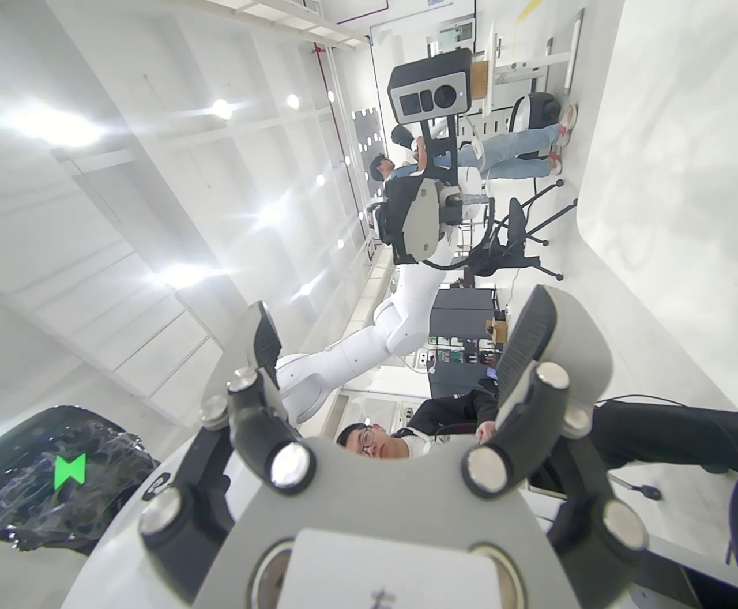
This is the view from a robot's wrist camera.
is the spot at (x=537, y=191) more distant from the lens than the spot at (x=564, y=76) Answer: Yes
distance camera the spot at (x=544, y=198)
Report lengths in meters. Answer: About 2.58 m
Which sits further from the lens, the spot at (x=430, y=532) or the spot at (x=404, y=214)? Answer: The spot at (x=404, y=214)
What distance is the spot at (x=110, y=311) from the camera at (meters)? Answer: About 2.66 m
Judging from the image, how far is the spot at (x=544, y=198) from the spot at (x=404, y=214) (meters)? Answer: About 2.97 m
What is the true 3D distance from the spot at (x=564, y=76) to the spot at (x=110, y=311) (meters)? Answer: About 4.78 m
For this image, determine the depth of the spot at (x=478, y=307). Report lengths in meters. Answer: About 4.35 m
